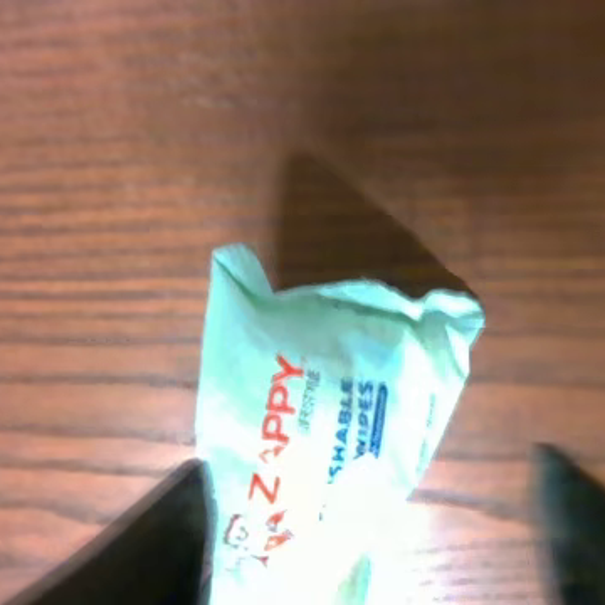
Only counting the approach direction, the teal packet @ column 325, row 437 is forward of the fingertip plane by 39 mm.
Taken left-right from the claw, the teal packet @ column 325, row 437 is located 9 mm to the left.
